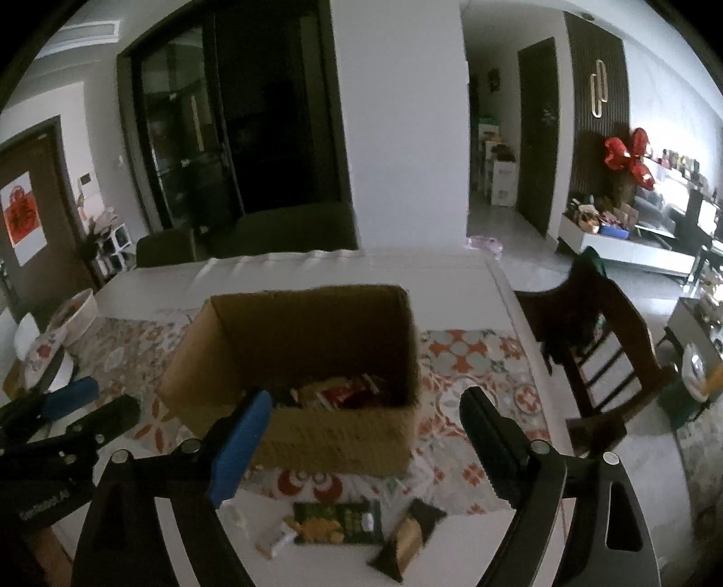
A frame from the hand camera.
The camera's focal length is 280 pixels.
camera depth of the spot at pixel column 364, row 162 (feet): 4
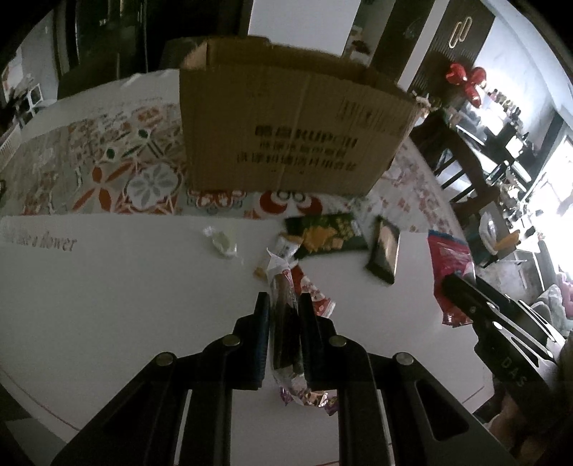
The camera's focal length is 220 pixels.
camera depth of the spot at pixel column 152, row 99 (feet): 1
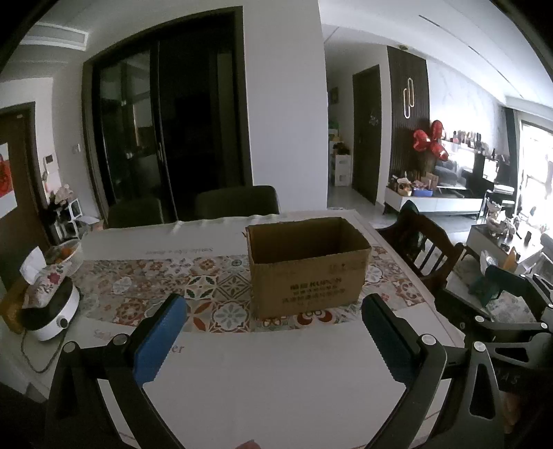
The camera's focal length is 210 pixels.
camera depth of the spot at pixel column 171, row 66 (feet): 4
